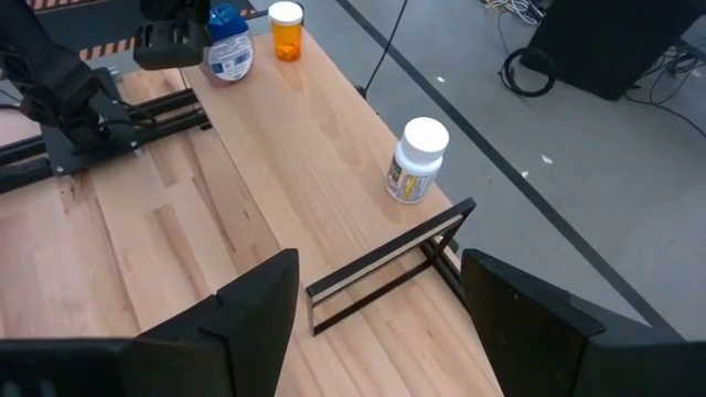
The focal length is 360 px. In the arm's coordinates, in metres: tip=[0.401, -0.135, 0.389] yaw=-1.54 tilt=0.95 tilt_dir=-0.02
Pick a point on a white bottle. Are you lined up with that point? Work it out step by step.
White bottle: pixel (417, 158)
Where the gripper would land if it went straight down: (338, 395)
Error right in the image ≈ 0.065 m
Error up in the image ≈ 0.183 m
Image right, in the arm's axes = (cos(yaw), sin(yaw)) = (cos(-1.54), sin(-1.54)) = (0.031, -1.000)
Image up, in the arm's axes = (-sin(yaw), cos(yaw)) = (1.000, 0.031)
Move = error right × image right + error up × image up = 0.065 × (0.031, -1.000) + 0.183 × (1.000, 0.031) = (0.185, -0.059) m
Goal = tip + move = (0.401, -0.135) + (0.185, -0.059) = (0.586, -0.194) m
Length of the move = √(0.185² + (-0.059)²) = 0.194 m
Lined up (within 0.02 m)? 0.194 ≥ 0.02, so no
